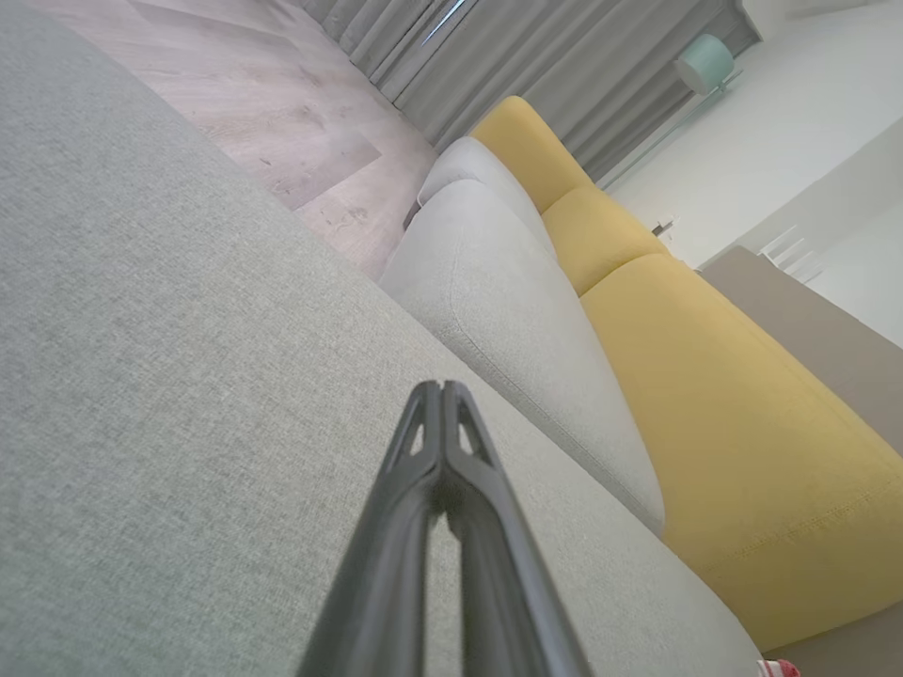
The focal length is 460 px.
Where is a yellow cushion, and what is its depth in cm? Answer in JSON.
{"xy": [802, 518], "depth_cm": 67.3}
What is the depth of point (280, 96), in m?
1.609
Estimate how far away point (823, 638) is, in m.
0.761
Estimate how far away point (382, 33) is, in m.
2.984
